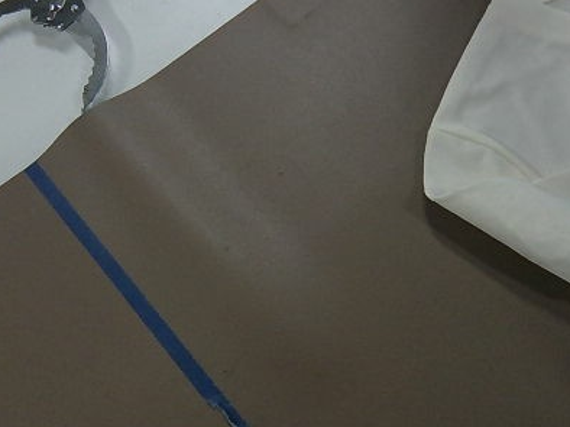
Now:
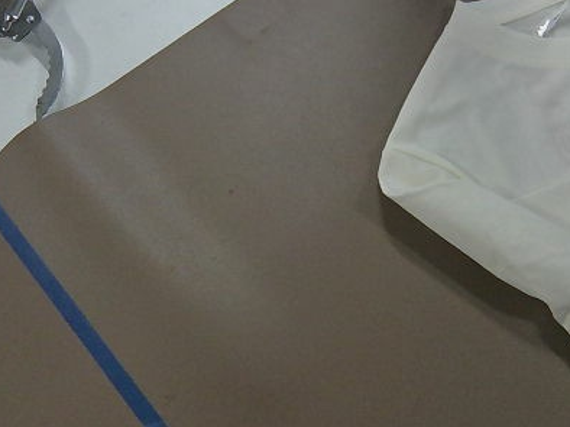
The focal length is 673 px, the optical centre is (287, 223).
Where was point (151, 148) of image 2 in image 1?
[201, 132]
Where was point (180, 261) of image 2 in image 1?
[233, 242]
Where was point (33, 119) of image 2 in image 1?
[81, 106]
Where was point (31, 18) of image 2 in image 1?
[75, 7]
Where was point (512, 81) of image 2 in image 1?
[556, 60]
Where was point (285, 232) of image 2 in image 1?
[334, 212]
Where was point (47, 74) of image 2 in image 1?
[92, 62]
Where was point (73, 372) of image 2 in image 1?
[134, 349]
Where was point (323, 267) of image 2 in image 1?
[372, 245]
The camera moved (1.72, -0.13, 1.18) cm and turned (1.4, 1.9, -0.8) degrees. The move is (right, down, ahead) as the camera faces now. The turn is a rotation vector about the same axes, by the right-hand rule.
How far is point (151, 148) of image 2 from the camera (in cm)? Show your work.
Same point in image 1: (201, 132)
Lens distortion: small
Corrected for the turn = (201, 132) rotated by (-1.4, -1.9, 0.8) degrees = (180, 147)
Shift in x = 180 - 151 = 29 px
Pixels from centre = 180 - 287 = -107 px
Depth = (focal length * move right - pixels from centre * move ahead) / shift = (673 * 1.72 - (-107) * 1.18) / 29 = (1157.56 - (-126.26)) / 29 = 1283.82 / 29 = 44.3 cm
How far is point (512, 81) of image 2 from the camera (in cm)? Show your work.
Same point in image 1: (556, 60)
Lens distortion: small
Corrected for the turn = (556, 60) rotated by (-1.4, -1.9, 0.8) degrees = (531, 83)
Shift in x = 531 - 512 = 19 px
Pixels from centre = 531 - 287 = 244 px
Depth = (focal length * move right - pixels from centre * move ahead) / shift = (673 * 1.72 - 244 * 1.18) / 19 = (1157.56 - 287.92) / 19 = 869.64 / 19 = 45.8 cm
